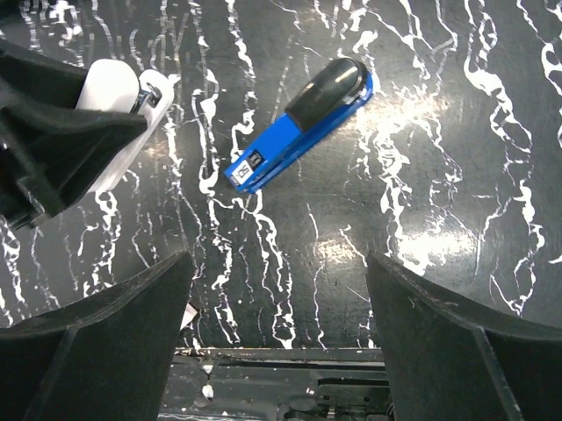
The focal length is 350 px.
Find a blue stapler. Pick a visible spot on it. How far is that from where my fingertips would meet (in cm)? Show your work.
Where the fingertips would meet: at (278, 259), depth ≈ 14.9 cm
Blue stapler: at (340, 89), depth ≈ 25.0 cm
Forward = object depth − fingertip depth = 25.0 − 14.9 = 10.1 cm
Right of the fingertips ≈ 4.4 cm
Down from the fingertips ≈ -11.0 cm
Total distance = √(forward² + right² + down²) = √(10.1² + 4.4² + (-11.0)²) = 15.6 cm
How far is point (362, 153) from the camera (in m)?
0.311
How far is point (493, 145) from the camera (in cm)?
28.4
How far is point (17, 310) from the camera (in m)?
0.442
